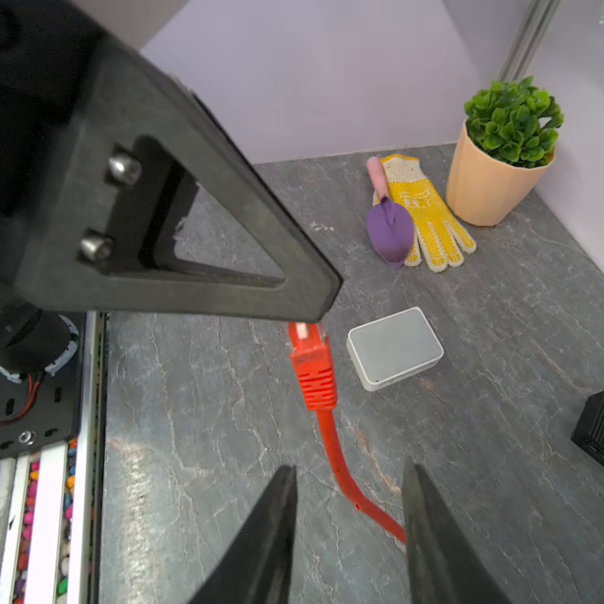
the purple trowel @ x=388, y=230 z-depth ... 50.3 centimeters
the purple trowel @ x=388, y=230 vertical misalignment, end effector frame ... 6.5 centimeters down
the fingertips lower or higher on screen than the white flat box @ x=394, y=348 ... lower
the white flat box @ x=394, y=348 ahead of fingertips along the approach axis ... 26.9 centimeters
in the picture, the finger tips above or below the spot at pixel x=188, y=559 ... above
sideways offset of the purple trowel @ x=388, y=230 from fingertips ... 6.4 centimeters right
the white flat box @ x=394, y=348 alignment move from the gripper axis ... 5.8 centimeters right; 15.1 centimeters down
